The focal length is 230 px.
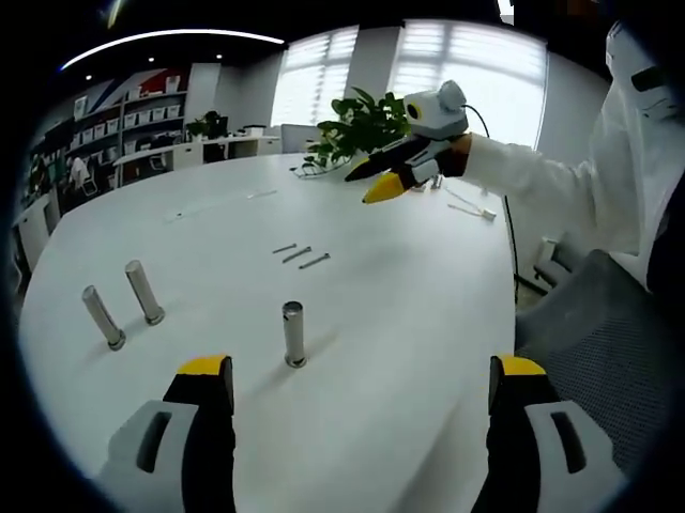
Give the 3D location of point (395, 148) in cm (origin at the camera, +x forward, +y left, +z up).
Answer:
(28.7, -5.3, 15.9)

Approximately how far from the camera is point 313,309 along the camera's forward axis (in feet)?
0.752

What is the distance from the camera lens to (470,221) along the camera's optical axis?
62.9 cm

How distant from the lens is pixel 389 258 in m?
0.346

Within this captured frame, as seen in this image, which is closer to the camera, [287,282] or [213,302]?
[213,302]

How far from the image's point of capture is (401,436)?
0.129 m

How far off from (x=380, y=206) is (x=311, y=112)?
3.180 meters

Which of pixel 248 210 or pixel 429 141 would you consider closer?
pixel 429 141

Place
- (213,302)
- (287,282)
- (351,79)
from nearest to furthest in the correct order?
1. (213,302)
2. (287,282)
3. (351,79)

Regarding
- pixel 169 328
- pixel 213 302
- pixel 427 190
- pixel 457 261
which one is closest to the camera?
pixel 169 328

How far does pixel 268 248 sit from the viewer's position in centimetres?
31.0

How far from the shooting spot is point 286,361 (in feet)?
0.559

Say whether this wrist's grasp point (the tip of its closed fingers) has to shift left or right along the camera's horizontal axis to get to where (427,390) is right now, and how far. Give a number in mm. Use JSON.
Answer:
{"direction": "right", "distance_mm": 57}

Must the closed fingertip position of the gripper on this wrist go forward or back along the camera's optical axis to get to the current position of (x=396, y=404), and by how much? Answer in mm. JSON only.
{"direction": "forward", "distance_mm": 37}

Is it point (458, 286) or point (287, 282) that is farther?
point (458, 286)

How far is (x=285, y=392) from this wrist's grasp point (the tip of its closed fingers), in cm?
7.8

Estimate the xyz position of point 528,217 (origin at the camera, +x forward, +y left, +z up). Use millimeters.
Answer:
(1720, -1657, 428)

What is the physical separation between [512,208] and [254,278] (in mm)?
2313

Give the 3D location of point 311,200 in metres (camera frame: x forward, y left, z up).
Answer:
(0.513, 0.106, 0.144)

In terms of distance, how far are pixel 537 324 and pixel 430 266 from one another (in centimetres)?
19.0

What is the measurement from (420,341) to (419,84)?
2689mm

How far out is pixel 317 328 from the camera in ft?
0.683

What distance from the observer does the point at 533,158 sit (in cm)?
22.3

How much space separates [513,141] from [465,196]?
57.14 inches

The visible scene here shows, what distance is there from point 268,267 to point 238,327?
0.102 meters

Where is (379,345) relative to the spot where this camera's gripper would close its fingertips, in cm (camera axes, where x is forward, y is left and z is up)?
(8.8, -1.7, -2.1)

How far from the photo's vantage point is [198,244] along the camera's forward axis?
284 millimetres
